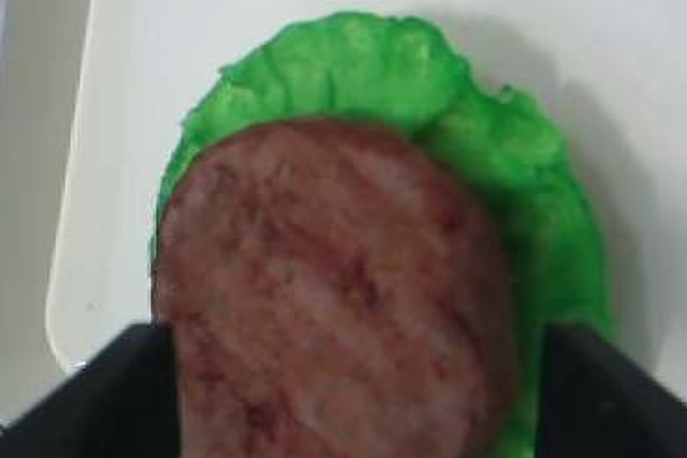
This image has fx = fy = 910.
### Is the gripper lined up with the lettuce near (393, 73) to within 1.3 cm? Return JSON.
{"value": false}

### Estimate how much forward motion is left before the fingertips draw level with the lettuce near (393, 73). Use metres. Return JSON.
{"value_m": 0.082}

